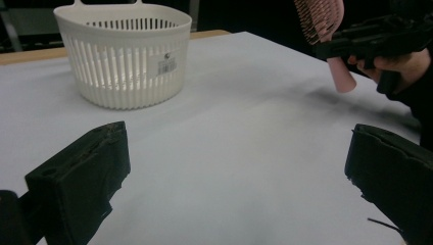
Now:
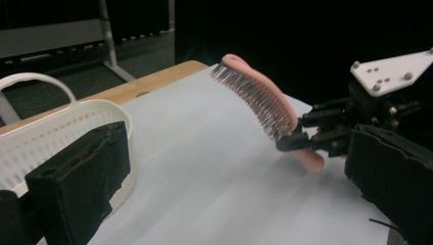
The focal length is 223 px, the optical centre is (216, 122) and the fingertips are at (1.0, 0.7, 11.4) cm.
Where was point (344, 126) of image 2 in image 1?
[382, 33]
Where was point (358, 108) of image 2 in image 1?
[398, 17]
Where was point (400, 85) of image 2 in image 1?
out of view
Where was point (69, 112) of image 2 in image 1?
[135, 10]
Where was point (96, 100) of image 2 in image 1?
[158, 6]
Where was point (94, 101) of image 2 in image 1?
[156, 7]
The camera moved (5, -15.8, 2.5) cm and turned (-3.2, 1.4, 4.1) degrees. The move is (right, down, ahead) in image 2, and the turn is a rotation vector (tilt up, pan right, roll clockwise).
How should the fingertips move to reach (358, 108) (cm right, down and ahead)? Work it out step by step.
Same point in image 1: (398, 17)
Lens distortion: small
Without the rotation = (398, 17) rotated by (3.2, -1.4, -4.1) degrees = (386, -9)
Disparity in y = -9 - 108 = -117 px
Pixels from centre = -9 - 122 = -131 px
Depth = (focal length * move down - pixels from centre * move ahead) / disparity = (223 * (-15.8) - (-131) * 2.5) / (-117) = (-3523.4 - (-327.5)) / (-117) = -3195.9 / (-117) = 27.3 cm
Right of the camera ~ 17.6 cm
Down from the camera ~ -1.7 cm
Offset = (right, down, depth) - fingertips = (17.6, -1.7, 27.3) - (1.0, 0.7, 11.4) = (16.6, -2.4, 15.9) cm
Is that point where the fingertips would close? no
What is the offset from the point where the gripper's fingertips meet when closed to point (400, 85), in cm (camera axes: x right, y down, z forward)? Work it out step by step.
Same point in image 1: out of view, so can't triangulate
Depth by eye ~ 22.1 cm
Right of the camera ~ 18.5 cm
Down from the camera ~ -3.8 cm
Offset = (right, down, depth) - fingertips = (18.5, -3.8, 22.1) - (1.0, 0.7, 11.4) = (17.5, -4.5, 10.7) cm
Is that point where the fingertips would close? no
